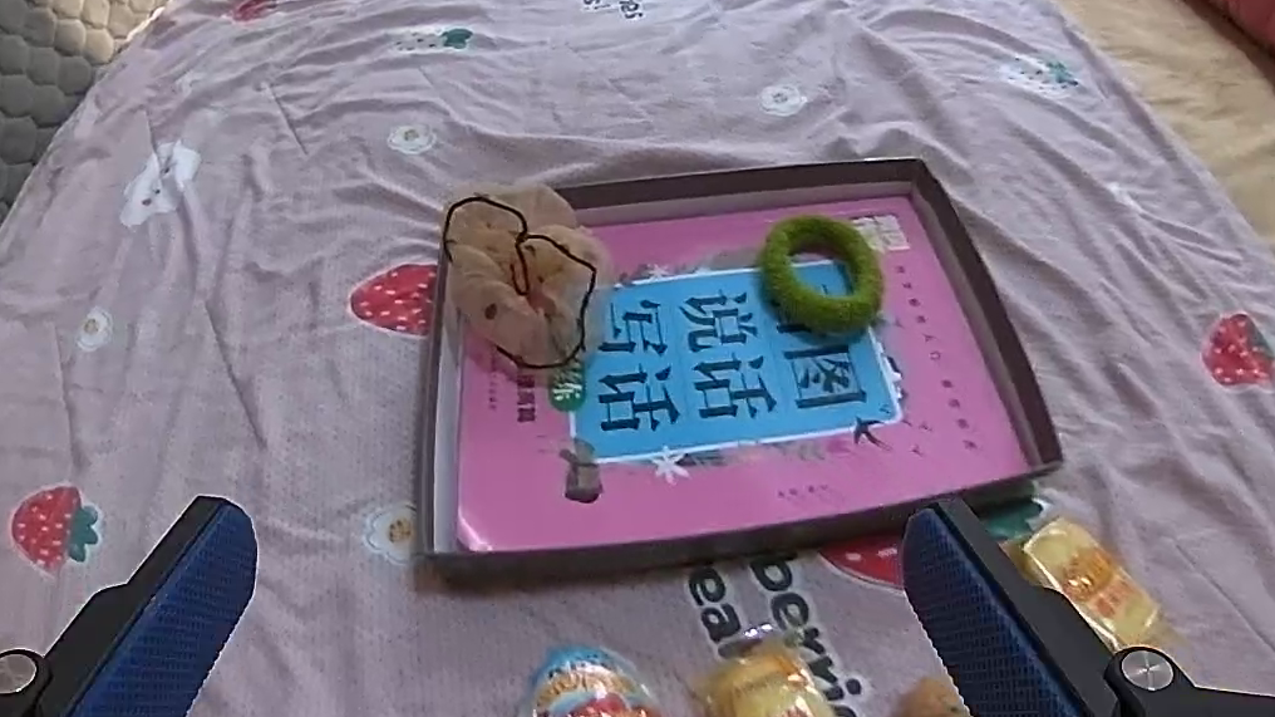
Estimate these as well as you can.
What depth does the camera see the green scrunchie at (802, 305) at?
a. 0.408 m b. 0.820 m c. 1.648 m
a.
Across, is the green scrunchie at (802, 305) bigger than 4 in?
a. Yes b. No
b.
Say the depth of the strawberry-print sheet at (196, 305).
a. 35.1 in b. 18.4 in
b.
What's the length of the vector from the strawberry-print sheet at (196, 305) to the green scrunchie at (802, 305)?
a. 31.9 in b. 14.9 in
b.
